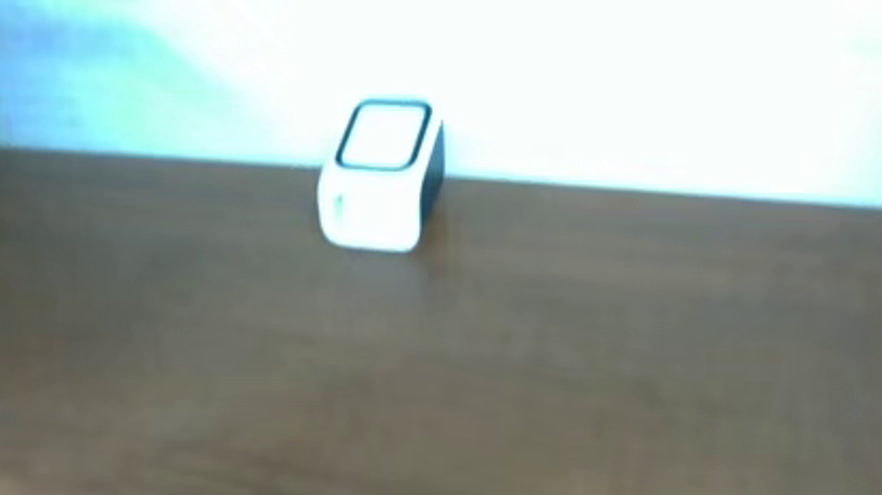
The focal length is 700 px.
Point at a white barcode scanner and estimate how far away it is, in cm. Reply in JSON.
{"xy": [382, 170], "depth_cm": 57.6}
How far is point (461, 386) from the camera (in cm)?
46.7
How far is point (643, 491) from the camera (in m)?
0.39
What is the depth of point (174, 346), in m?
0.52
